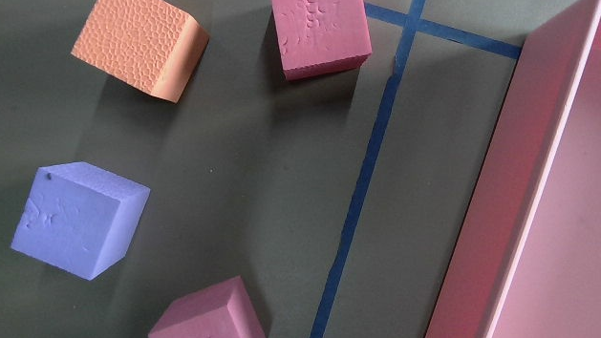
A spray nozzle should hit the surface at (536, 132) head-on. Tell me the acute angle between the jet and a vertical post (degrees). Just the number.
85

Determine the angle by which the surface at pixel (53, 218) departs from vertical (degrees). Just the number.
89

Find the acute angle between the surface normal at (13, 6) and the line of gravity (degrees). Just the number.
0

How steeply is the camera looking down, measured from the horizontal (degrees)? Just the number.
85

